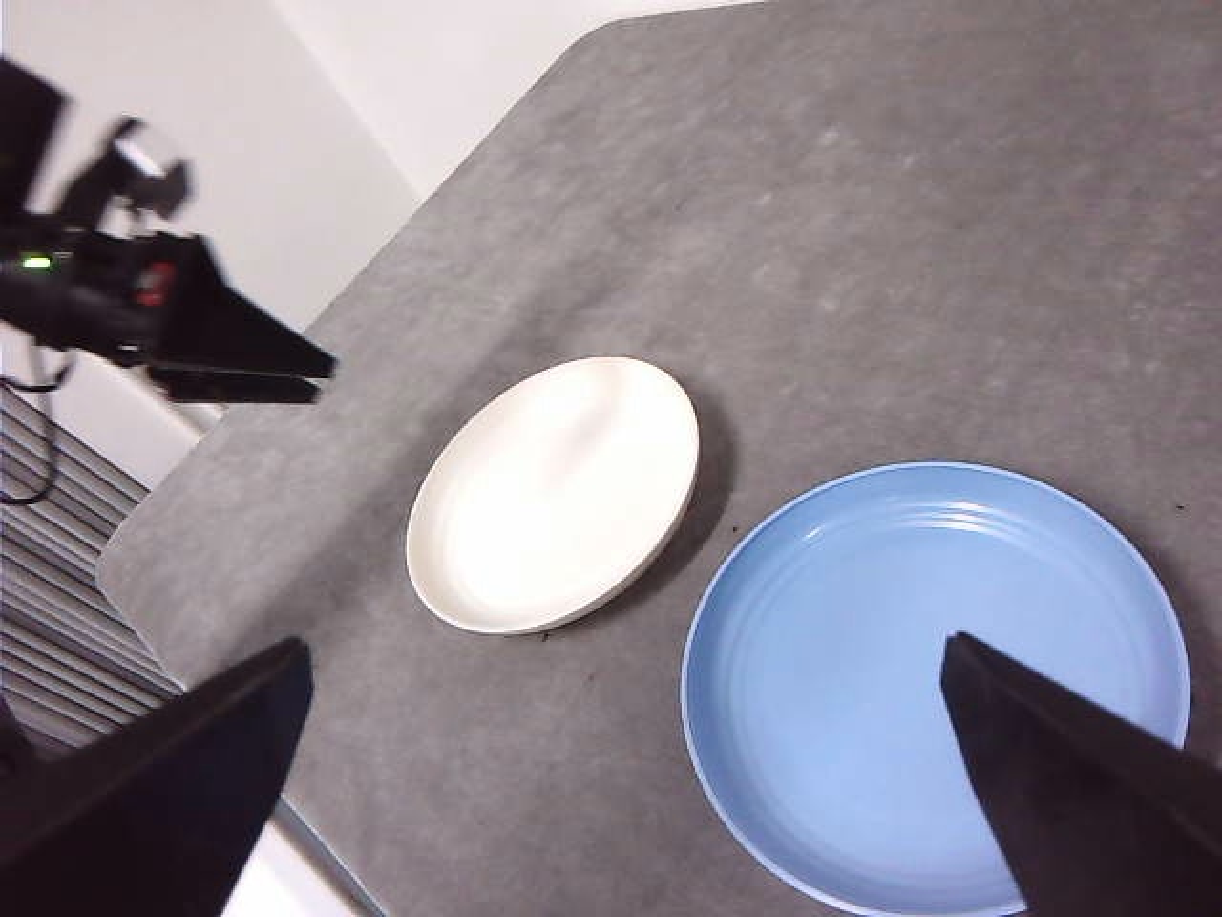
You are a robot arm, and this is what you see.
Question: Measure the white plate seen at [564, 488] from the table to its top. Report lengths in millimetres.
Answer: about 21 millimetres

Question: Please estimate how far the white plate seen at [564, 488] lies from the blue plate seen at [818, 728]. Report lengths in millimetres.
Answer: about 225 millimetres

